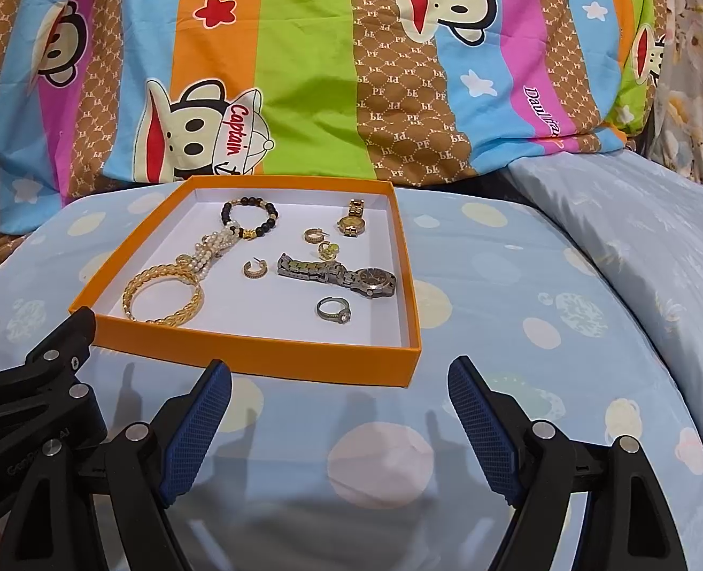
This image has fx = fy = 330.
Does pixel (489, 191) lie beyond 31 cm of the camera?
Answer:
Yep
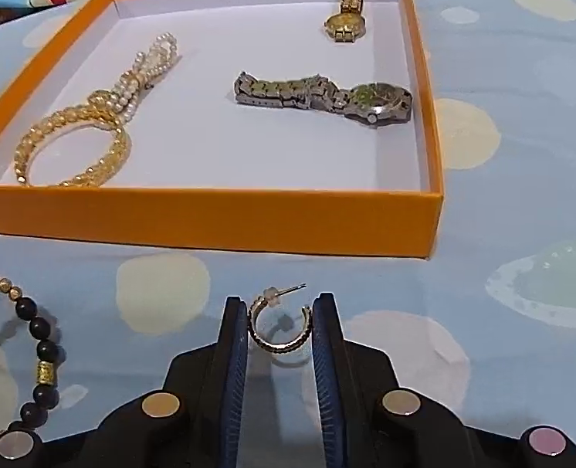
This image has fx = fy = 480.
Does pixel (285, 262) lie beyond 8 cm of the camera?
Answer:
Yep
